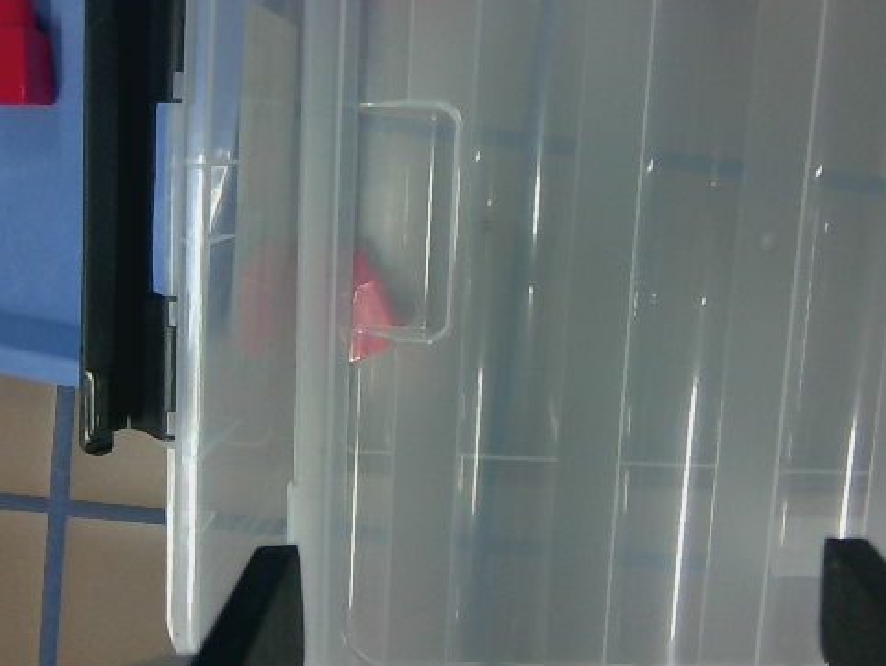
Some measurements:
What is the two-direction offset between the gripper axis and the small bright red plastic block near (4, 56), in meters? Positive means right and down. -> [-0.251, -0.124]
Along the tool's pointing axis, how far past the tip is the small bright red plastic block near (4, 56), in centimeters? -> 26.8
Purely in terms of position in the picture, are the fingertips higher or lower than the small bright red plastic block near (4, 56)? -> lower
